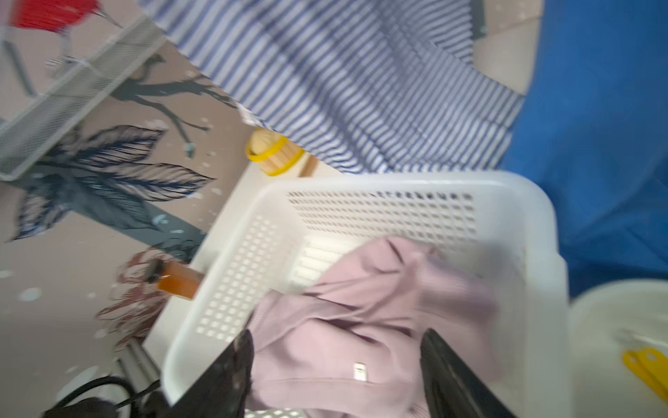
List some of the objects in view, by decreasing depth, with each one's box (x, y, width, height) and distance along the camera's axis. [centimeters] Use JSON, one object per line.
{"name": "yellow round container", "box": [246, 128, 58, 48], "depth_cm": 54.1}
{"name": "amber bottle", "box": [144, 259, 60, 40], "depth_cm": 44.8}
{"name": "blue striped cloth", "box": [137, 0, 386, 173], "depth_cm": 26.1}
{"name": "pink cloth", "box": [247, 237, 251, 181], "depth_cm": 22.1}
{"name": "white plastic basket", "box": [162, 172, 409, 246], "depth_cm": 19.9}

